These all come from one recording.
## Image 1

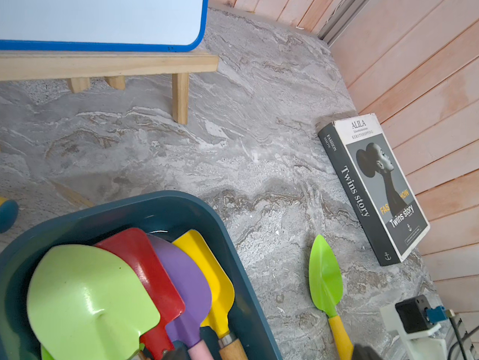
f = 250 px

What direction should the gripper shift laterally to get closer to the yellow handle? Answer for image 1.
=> Right
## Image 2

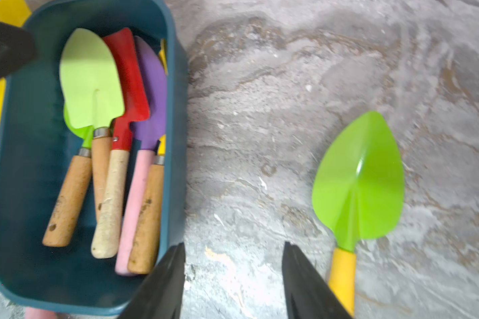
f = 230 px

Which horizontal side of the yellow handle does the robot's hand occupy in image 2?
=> Left
